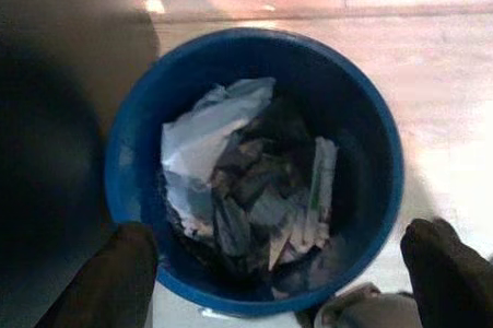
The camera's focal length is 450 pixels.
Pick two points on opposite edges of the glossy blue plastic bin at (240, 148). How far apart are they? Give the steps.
Actual span ≈ 28.2 cm
Opposite edges: (169, 53), (344, 286)
Span in the image = √((344 - 169)² + (286 - 53)²) = 291 px
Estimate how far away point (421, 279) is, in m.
0.094
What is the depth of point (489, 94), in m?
0.710
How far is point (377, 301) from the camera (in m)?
0.341
